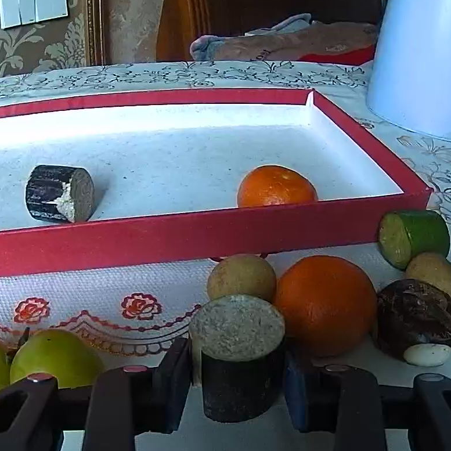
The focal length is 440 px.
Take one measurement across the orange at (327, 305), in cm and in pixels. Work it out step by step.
Actual size ≈ 4.2 cm
Edges: (307, 257), (347, 351)
Size in the image = √((347 − 307)² + (351 − 257)²) = 102 px
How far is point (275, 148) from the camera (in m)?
0.342
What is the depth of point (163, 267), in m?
0.219
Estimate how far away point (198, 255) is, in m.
0.222
